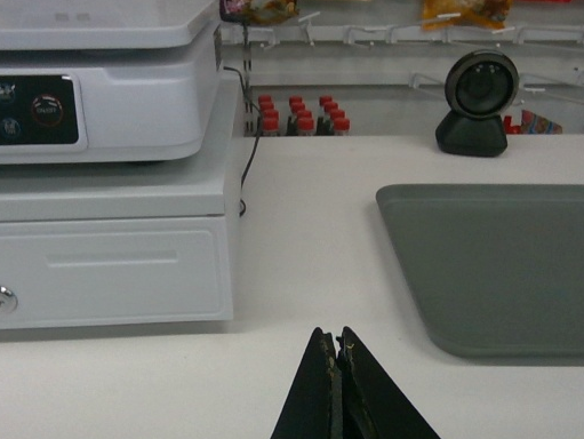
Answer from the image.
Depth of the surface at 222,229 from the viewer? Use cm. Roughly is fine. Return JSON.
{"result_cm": 29}
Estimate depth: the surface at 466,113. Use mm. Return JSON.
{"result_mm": 655}
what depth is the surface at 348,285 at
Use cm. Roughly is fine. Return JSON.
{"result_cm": 39}
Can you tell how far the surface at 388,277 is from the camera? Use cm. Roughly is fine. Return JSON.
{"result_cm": 40}
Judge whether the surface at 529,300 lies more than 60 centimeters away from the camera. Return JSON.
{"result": false}
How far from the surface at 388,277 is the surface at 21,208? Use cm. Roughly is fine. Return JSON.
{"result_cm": 28}
